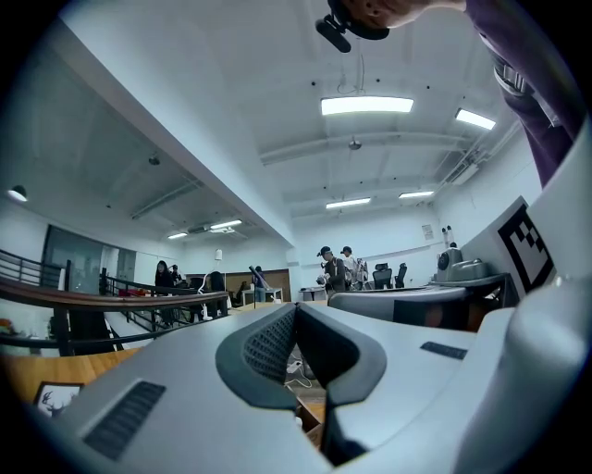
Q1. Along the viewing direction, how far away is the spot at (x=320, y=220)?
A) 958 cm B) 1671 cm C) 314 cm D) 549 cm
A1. D)

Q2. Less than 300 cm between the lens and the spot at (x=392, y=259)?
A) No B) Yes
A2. A)

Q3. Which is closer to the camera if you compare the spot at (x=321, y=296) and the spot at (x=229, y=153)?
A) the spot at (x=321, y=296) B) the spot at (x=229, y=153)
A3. B)

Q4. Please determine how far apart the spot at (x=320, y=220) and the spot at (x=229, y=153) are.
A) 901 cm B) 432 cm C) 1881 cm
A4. B)

